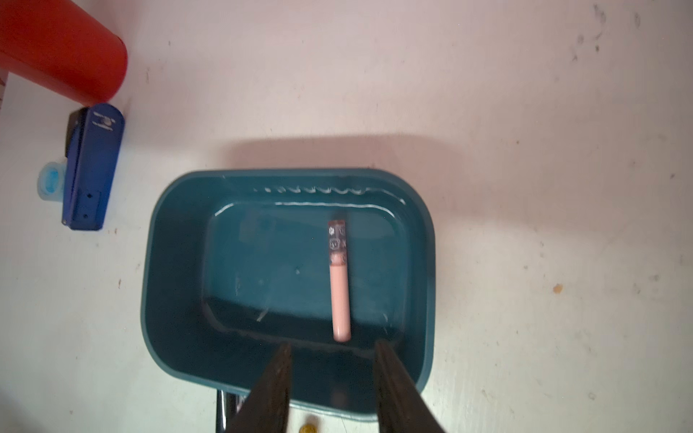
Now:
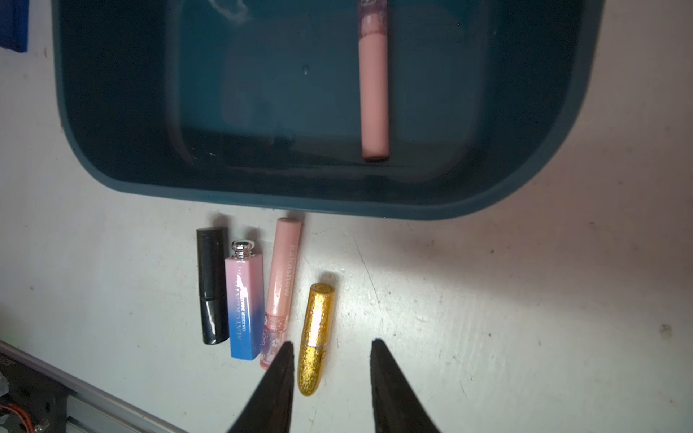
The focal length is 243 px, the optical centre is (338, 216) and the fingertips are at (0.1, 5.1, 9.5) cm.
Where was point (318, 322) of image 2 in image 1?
out of view
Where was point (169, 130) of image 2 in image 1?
[201, 302]
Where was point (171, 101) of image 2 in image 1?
[204, 281]
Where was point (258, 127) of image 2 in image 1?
[263, 304]
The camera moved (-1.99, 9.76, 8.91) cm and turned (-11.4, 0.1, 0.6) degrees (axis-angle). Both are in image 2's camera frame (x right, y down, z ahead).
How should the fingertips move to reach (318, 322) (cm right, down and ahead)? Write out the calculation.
Match in image 1: out of view, so can't triangulate
Estimated depth ≈ 16.6 cm
Right of the camera ≈ -1.4 cm
Down from the camera ≈ 6.8 cm
From the fingertips = (right, down, depth) − fingertips = (-1.4, 6.8, 16.6) − (0.1, 5.1, 9.5) = (-1.5, 1.7, 7.1) cm
Between the fingers? no
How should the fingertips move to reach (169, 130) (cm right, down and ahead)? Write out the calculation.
Match in image 1: (201, 302)
Lens distortion: small, but non-square pixels can throw off triangulation
Estimated depth ≈ 18.5 cm
Right of the camera ≈ -12.9 cm
Down from the camera ≈ -6.1 cm
From the fingertips = (right, down, depth) − fingertips = (-12.9, -6.1, 18.5) − (0.1, 5.1, 9.5) = (-13.0, -11.2, 9.0) cm
Between the fingers? no
